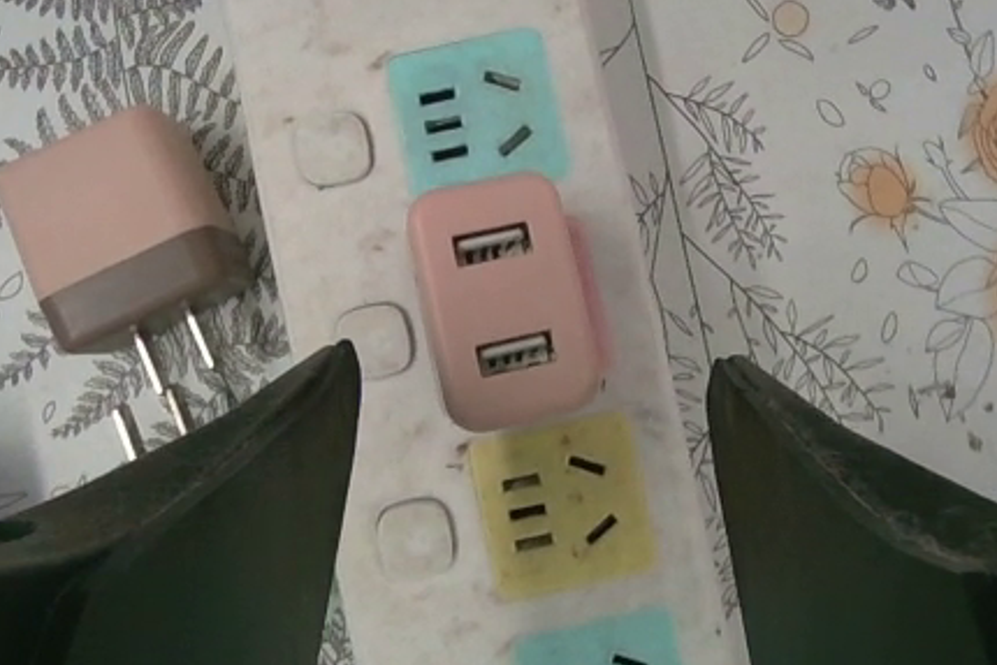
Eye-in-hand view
* **the loose plug at x=124, y=237 L-R distance from jaws:** 3.5 inches left.
* **the strip at x=318, y=8 sideways correction:** 1.8 inches left.
* **remaining stroke from the gripper tips to the strip at x=318, y=8:** 3.4 inches.
* **tool tip to the loose plug at x=124, y=237 along axis:** 1.9 inches.
